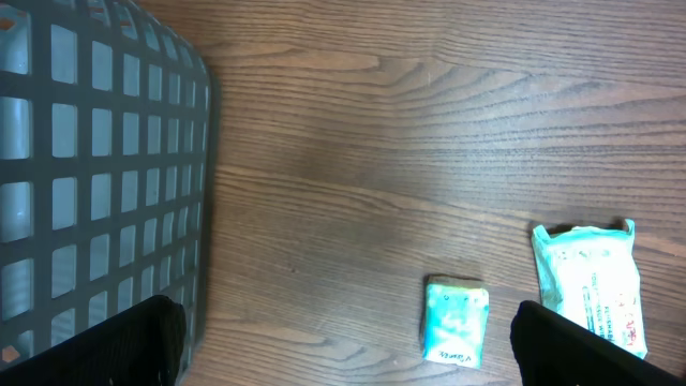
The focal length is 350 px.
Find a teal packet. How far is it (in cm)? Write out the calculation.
Position in the image: (456, 316)
Endpoints: (448, 363), (460, 279)
Span in pixels = √((460 - 448)² + (363 - 279)²) = 85 px
Real span ≈ 7.6 cm
Depth = focal length · real span / span in pixels = 350 · 7.6 / 85 = 31.3 cm
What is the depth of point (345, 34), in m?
0.321
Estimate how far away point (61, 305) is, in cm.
18.1
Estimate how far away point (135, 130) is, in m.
0.217
